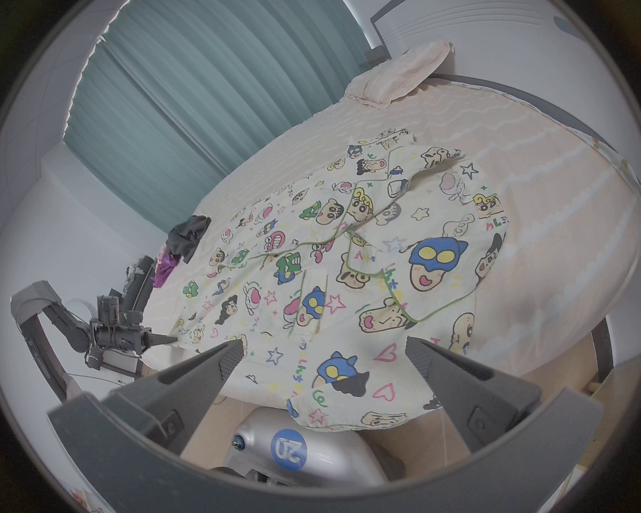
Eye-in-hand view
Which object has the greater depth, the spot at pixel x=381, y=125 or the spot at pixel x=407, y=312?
spot at pixel x=381, y=125

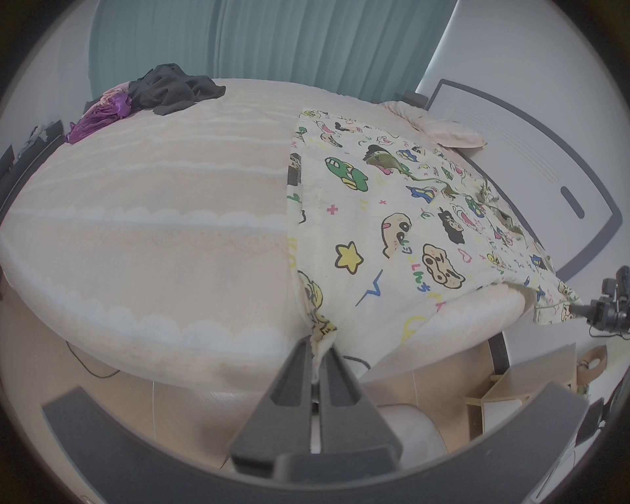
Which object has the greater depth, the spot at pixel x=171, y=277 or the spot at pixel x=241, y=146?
spot at pixel x=241, y=146

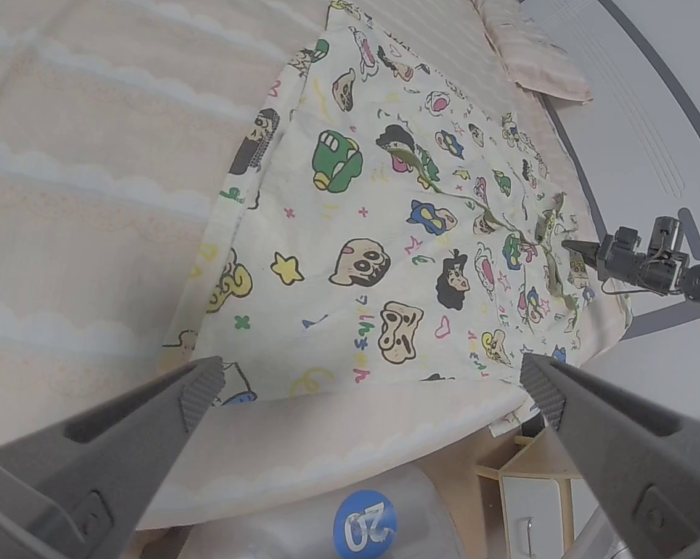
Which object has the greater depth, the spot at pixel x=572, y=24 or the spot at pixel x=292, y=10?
spot at pixel x=572, y=24

